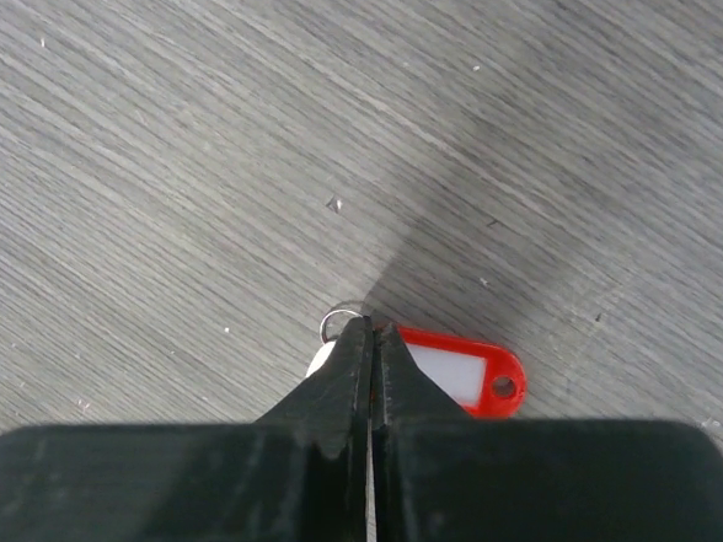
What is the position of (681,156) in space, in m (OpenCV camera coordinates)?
(0.078, -0.028, 0.125)

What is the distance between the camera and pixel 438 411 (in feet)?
0.282

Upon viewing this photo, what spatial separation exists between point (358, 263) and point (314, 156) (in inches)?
1.25

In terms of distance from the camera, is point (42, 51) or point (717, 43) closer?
point (717, 43)

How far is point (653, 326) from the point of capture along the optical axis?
136 millimetres

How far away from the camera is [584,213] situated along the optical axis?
13.3 cm

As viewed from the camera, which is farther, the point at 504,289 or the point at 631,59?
the point at 504,289

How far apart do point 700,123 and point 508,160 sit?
0.045 m

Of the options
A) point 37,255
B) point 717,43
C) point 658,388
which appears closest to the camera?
point 717,43

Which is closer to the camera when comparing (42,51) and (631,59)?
(631,59)

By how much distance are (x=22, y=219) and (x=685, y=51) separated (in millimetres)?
191

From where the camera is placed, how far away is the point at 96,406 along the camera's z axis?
7.17 inches

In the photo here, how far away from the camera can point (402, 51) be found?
13.3 centimetres

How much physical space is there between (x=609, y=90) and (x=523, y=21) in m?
0.027

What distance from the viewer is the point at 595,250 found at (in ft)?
0.443

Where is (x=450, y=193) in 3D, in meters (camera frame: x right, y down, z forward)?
(0.024, -0.020, 0.139)

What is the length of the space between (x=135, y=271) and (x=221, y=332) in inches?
1.28

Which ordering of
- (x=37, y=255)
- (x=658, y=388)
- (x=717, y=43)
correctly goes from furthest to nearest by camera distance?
(x=37, y=255) → (x=658, y=388) → (x=717, y=43)

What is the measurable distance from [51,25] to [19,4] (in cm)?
1.1

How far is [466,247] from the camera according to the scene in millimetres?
142

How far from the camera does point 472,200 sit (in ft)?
0.455

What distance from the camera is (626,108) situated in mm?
125

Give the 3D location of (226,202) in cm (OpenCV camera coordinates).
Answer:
(-3.8, -2.0, 15.4)
